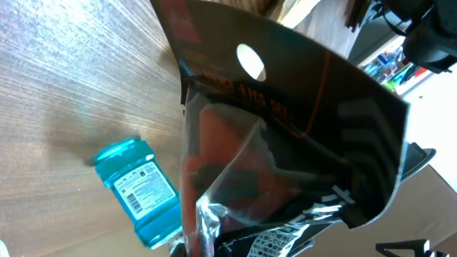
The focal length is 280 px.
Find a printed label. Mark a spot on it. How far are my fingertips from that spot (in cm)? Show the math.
Where the fingertips would meet: pixel (202, 256), depth ≈ 9.5 cm
Printed label: pixel (142, 187), depth ≈ 35.6 cm
Ahead = object depth - fingertip depth = 35.6 - 9.5 = 26.1 cm
Right of the fingertips ≈ -7.6 cm
Down from the fingertips ≈ 0.8 cm
Straight-line distance = sqrt(ahead^2 + right^2 + down^2) = sqrt(26.1^2 + (-7.6)^2 + 0.8^2) = 27.2 cm
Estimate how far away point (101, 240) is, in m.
0.720
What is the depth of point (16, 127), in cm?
22.5
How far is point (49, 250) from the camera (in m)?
0.556
